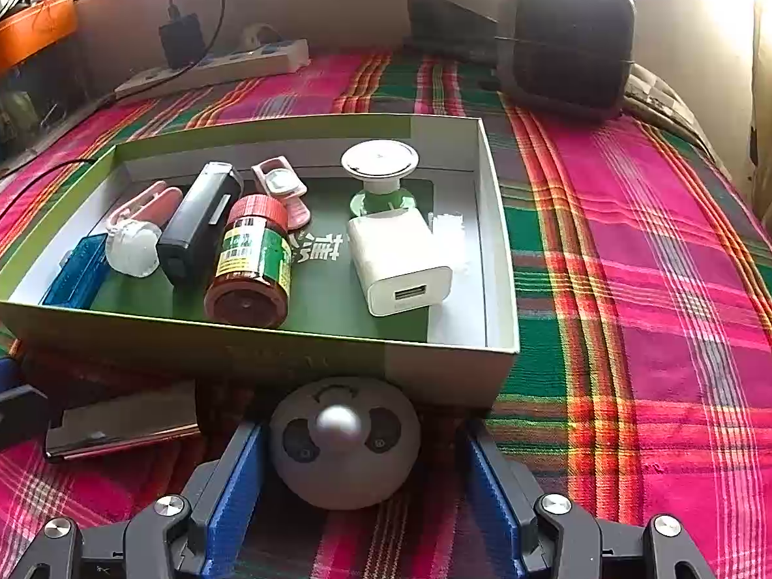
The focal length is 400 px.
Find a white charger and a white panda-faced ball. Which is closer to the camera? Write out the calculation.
White charger: pixel (401, 268), depth ≈ 14.3 cm
White panda-faced ball: pixel (344, 436), depth ≈ 10.6 cm
Compare the depths: 10.6 < 14.3
Closer to the camera: white panda-faced ball
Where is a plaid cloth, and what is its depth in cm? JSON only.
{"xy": [673, 377], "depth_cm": 12.8}
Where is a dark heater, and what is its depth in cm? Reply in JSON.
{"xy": [564, 27], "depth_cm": 21.8}
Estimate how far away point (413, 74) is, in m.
0.348
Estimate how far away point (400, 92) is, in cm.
31.3
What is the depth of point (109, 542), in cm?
6.4
